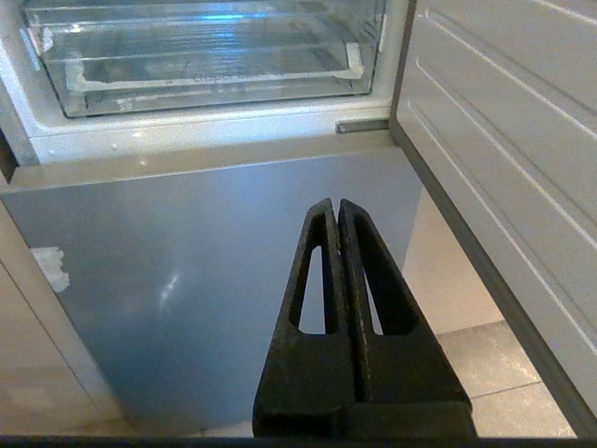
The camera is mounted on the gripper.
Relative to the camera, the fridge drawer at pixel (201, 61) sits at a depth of 21.2 in.
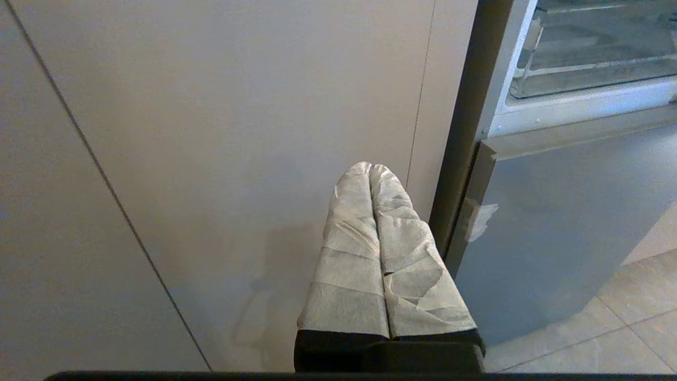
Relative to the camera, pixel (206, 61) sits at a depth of 14.9 in.
